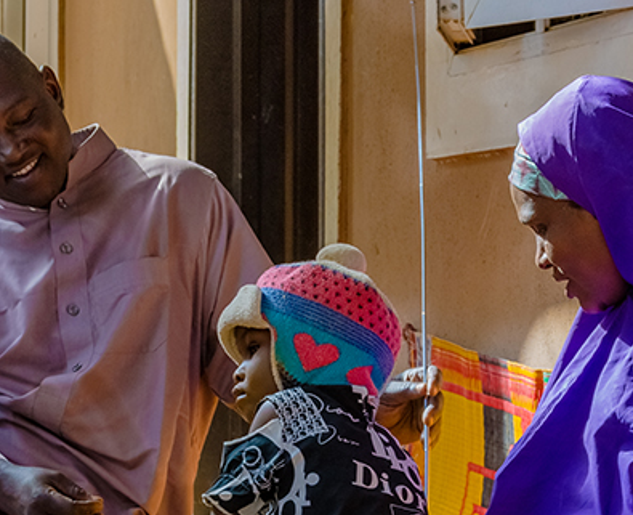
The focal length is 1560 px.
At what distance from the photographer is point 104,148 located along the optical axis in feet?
12.6

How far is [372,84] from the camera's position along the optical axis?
517 centimetres

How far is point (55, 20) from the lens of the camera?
926cm

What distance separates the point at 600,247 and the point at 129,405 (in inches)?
50.3

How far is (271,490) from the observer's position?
9.01ft

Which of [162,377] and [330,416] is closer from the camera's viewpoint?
[330,416]

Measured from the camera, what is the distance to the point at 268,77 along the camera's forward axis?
633 cm

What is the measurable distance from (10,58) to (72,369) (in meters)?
0.72

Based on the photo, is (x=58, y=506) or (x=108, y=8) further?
(x=108, y=8)

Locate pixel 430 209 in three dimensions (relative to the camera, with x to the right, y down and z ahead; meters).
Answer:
(0.35, -0.15, 4.76)

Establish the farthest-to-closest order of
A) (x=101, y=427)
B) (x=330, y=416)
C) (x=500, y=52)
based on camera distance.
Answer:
1. (x=500, y=52)
2. (x=101, y=427)
3. (x=330, y=416)

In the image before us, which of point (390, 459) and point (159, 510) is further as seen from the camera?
point (159, 510)

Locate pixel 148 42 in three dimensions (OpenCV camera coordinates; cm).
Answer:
(-78, -100, 727)

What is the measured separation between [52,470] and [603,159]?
1.29 meters

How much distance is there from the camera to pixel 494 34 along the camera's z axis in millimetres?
4446

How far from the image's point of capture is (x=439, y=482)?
4.49 meters

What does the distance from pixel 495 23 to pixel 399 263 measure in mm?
1144

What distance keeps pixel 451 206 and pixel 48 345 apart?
1487 millimetres

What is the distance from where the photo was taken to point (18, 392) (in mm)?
3570

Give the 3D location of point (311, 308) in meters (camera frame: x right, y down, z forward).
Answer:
(-0.01, 0.09, 2.85)

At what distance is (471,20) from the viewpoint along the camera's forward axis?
4.18 m

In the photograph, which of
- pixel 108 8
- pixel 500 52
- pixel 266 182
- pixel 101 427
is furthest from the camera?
pixel 108 8

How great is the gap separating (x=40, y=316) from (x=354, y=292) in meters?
1.00
